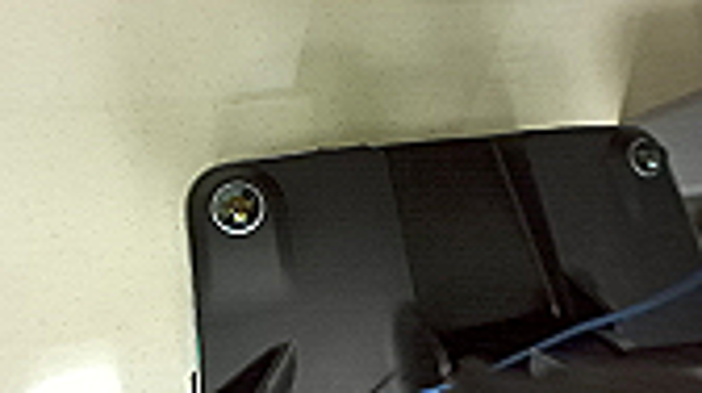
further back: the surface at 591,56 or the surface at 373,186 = the surface at 591,56
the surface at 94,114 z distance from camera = 64.3 centimetres
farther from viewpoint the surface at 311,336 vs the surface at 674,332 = the surface at 674,332
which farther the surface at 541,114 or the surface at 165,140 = the surface at 541,114
